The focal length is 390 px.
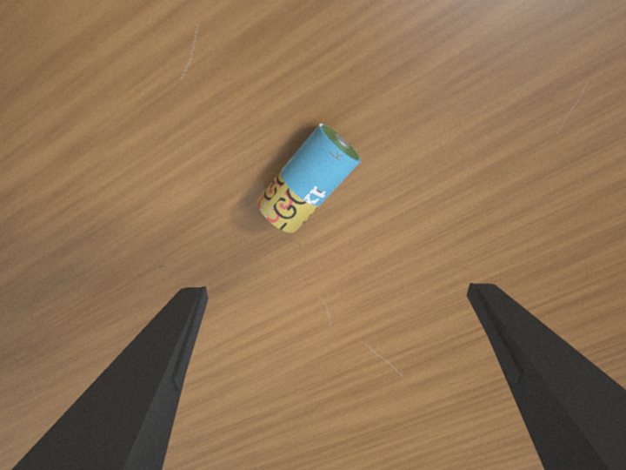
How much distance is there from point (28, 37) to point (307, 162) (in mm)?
129

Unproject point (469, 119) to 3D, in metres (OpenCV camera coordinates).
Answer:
(0.077, -0.057, 0.193)

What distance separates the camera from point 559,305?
0.270 m

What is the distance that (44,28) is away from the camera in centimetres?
16.3

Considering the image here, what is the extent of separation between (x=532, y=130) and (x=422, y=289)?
0.371 ft

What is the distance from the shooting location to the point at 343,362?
29.3cm

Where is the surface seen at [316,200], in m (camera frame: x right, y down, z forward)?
(0.002, -0.016, 0.187)

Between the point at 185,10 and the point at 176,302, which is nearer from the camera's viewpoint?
the point at 176,302

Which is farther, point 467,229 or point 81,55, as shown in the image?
point 467,229

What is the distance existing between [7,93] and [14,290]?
12.5 centimetres

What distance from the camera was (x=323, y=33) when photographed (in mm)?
169

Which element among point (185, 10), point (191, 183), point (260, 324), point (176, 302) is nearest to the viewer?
point (176, 302)

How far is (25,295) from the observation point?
24.3cm

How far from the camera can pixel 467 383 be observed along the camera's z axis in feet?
1.034

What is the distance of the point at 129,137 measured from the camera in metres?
0.190

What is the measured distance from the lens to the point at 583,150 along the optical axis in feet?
0.674

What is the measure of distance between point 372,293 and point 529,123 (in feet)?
0.433
